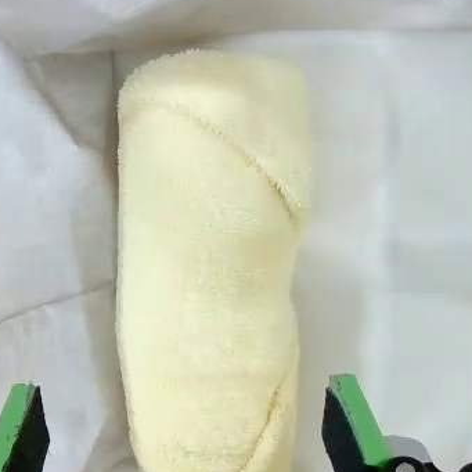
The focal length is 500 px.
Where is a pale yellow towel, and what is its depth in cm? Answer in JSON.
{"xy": [213, 288], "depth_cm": 18.7}
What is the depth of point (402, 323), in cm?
22.7
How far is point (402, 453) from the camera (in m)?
0.098
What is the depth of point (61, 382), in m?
0.225
